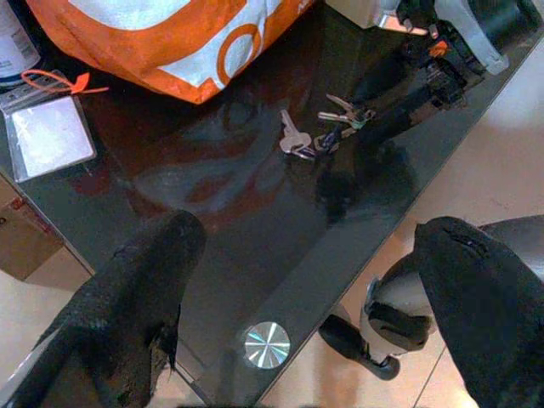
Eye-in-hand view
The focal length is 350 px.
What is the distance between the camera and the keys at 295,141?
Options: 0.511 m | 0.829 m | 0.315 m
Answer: 0.315 m
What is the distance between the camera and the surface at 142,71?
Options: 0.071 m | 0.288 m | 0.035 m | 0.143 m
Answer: 0.288 m
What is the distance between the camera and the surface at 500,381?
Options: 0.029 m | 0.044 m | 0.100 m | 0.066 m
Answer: 0.066 m
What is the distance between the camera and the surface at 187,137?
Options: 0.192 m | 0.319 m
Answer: 0.319 m
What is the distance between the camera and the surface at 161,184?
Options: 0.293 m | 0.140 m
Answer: 0.293 m
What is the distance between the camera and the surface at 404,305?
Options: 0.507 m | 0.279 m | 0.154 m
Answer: 0.507 m
